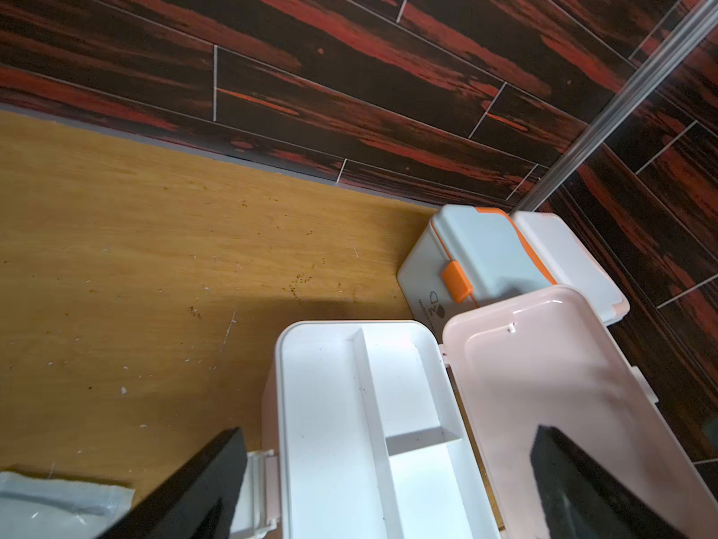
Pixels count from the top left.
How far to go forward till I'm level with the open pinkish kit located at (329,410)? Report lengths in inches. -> 4.3 in
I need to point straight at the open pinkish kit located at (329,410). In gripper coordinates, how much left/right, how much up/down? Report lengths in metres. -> Left 0.044 m / down 0.116 m
